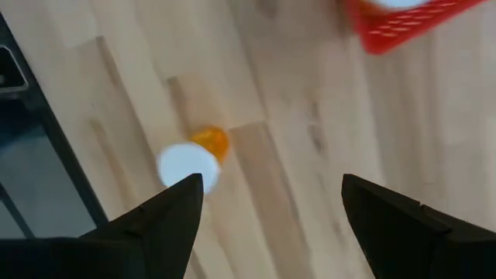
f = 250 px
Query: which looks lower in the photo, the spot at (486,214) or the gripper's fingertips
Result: The spot at (486,214)
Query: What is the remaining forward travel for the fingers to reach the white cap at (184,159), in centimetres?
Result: About 8.0 cm
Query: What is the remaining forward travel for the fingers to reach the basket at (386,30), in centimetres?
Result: About 6.9 cm
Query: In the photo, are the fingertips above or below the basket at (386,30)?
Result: Below
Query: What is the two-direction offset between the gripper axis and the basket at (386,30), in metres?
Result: Right 0.071 m, up 0.065 m
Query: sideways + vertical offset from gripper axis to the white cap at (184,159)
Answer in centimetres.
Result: Left 6.2 cm, down 2.6 cm
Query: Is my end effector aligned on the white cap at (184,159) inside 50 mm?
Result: No
